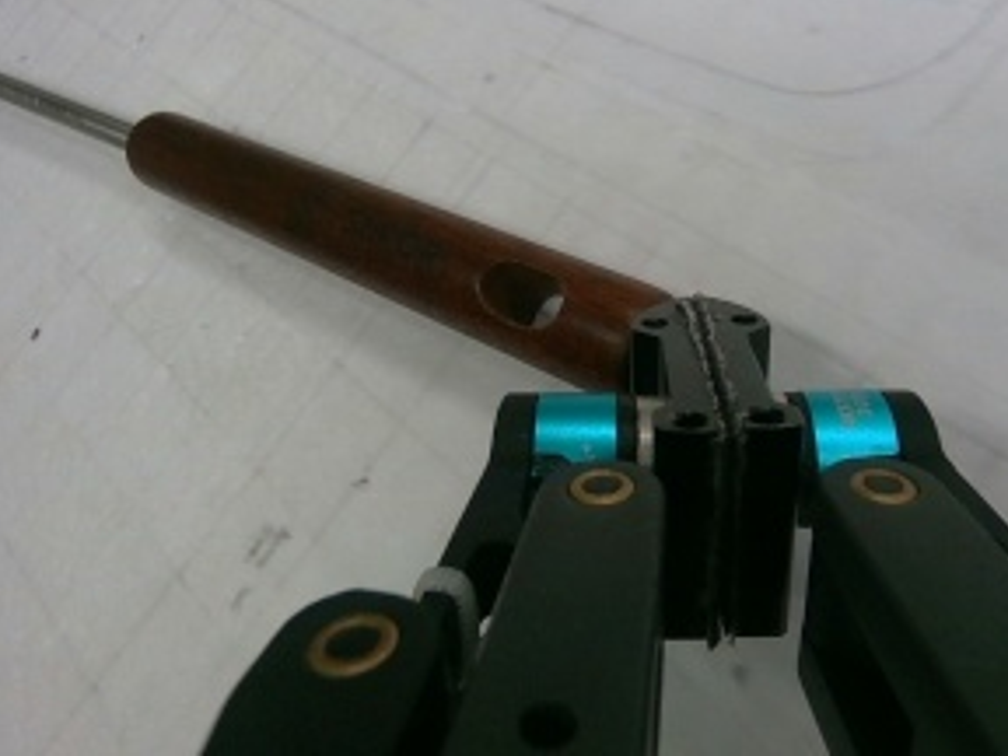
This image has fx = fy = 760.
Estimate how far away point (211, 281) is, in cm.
15.8
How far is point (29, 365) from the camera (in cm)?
17.0
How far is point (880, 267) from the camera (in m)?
0.111
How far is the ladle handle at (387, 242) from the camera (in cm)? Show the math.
Real span ~ 1.7 cm
Opposite edges: (371, 288), (404, 196)
Span in pixels = sqrt((404 - 371)**2 + (288 - 196)**2) = 98 px
Depth = focal length * real span / span in pixels = 760 * 1.7 / 98 = 13.2 cm
